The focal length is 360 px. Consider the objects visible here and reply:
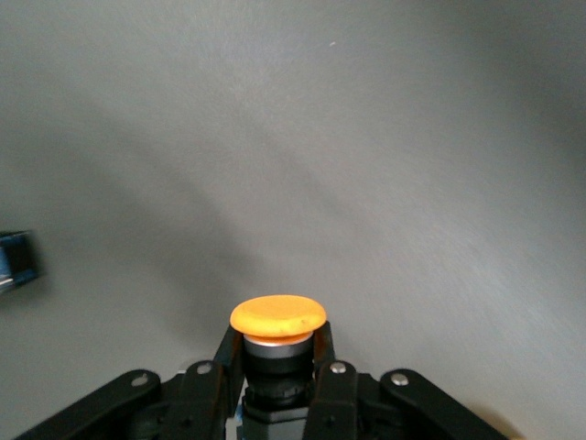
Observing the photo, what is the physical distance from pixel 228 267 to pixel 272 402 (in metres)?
0.112

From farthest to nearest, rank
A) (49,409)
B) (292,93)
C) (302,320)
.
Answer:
(49,409)
(292,93)
(302,320)

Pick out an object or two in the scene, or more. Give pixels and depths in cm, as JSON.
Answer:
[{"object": "yellow-capped button", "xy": [277, 316], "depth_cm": 13.8}]

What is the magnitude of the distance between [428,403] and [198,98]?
0.659 feet

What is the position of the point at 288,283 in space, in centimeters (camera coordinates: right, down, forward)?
(-0.4, 4.1, 23.3)

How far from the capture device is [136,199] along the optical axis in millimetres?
225

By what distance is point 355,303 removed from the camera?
0.236m

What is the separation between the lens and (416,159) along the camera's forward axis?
22.6 centimetres

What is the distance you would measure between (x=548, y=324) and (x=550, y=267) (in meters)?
0.041

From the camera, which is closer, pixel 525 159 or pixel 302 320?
pixel 302 320

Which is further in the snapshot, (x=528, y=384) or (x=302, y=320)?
(x=528, y=384)

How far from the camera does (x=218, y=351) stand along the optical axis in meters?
0.134

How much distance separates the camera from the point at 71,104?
0.218 metres

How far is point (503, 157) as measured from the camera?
227mm

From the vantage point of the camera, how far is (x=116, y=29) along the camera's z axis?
0.700ft

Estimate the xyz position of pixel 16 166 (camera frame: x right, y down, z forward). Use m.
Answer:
(-0.176, -0.035, 0.221)

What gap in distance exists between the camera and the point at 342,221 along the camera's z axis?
0.230 metres

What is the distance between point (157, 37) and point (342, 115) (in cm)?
12.3
